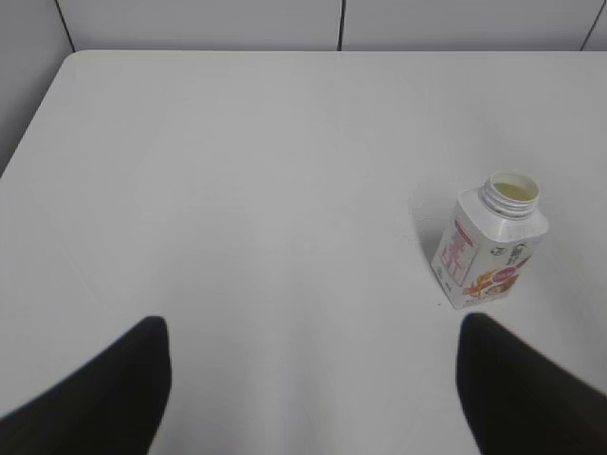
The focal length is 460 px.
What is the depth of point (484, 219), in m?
0.338
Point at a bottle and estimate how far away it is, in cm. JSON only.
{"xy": [496, 227], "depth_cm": 33.4}
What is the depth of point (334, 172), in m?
0.525
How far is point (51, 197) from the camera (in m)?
0.485
